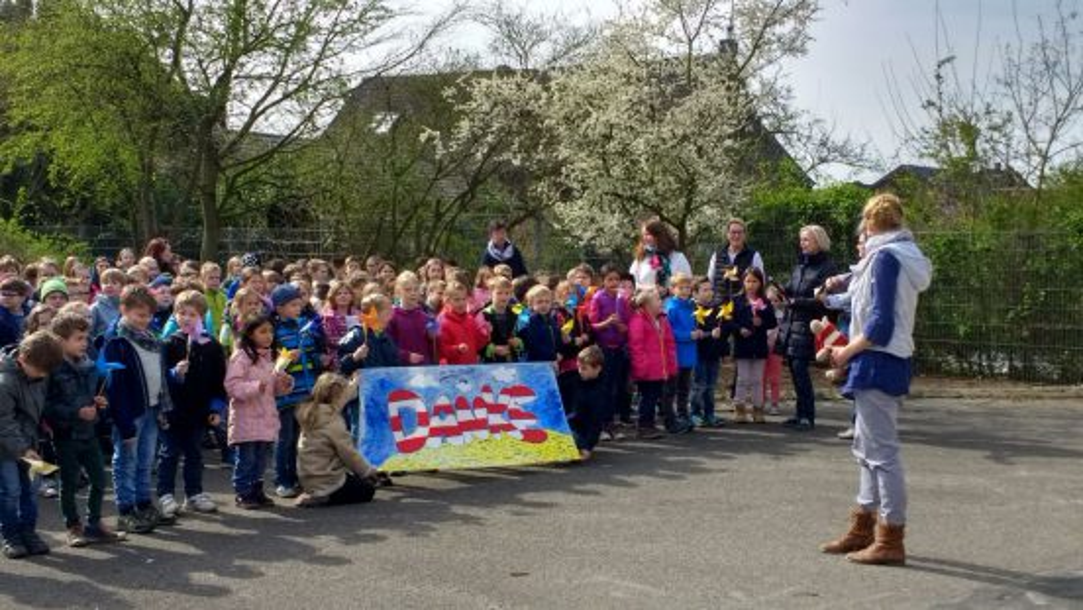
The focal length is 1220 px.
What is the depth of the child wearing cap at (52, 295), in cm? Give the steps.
Edge pixels: (56, 276), (57, 310)
Physical size: about 28.9 cm
Size in pixels = sqrt((57 - 56)^2 + (310 - 276)^2) = 34 px
Depth = focal length * physical size / size in pixels = 1220 * 28.9 / 34 = 1037.0 cm
